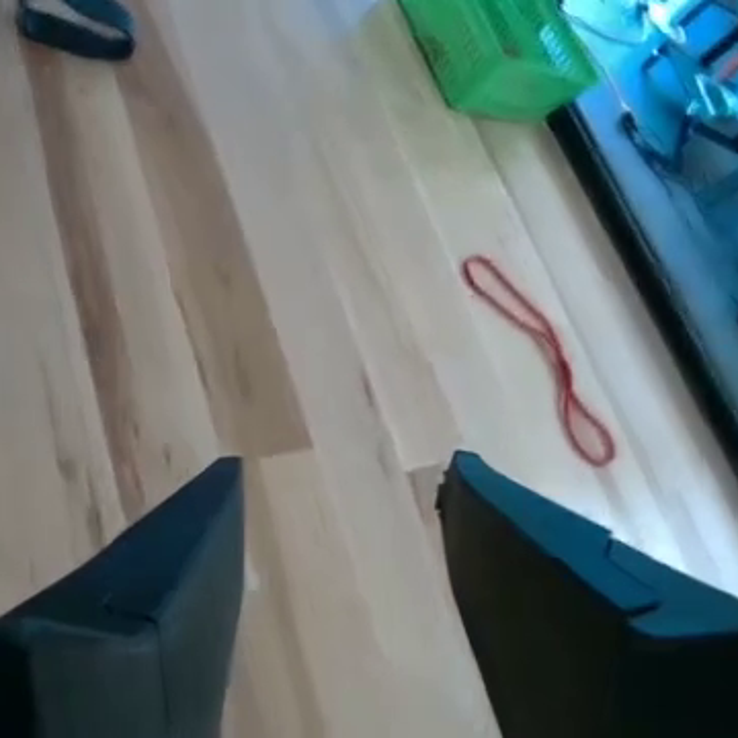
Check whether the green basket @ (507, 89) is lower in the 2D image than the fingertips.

no

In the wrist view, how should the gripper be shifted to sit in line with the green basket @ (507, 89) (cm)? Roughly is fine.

14 to the right, 8 up

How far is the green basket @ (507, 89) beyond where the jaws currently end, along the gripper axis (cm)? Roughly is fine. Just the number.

40

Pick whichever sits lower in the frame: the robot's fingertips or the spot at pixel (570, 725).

the spot at pixel (570, 725)

